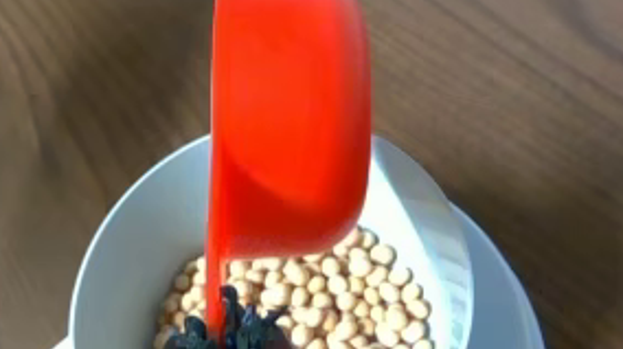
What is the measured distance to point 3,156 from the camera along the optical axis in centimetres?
38.3

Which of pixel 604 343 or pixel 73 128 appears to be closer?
pixel 604 343

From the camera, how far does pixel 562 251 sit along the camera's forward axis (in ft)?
0.936

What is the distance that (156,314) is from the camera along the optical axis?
247 millimetres

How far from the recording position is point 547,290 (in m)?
0.279

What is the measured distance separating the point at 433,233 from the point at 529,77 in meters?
0.142

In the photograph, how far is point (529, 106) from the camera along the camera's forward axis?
32.5cm

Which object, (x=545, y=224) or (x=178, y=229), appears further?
(x=545, y=224)

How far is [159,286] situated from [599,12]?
0.237m

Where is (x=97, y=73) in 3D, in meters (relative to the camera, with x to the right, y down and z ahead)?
(-0.126, -0.059, 0.402)

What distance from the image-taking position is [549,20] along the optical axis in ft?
1.139

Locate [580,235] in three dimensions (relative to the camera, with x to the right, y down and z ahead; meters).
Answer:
(0.100, 0.023, 0.288)

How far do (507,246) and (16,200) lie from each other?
0.798 feet

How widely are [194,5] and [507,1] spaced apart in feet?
0.572

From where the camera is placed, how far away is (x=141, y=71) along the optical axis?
39.5 cm

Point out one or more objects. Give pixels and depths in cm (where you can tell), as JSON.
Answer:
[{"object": "bowl", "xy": [115, 282], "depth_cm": 23.4}, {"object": "scoop", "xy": [284, 106]}]

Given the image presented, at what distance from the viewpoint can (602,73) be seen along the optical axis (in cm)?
32.5
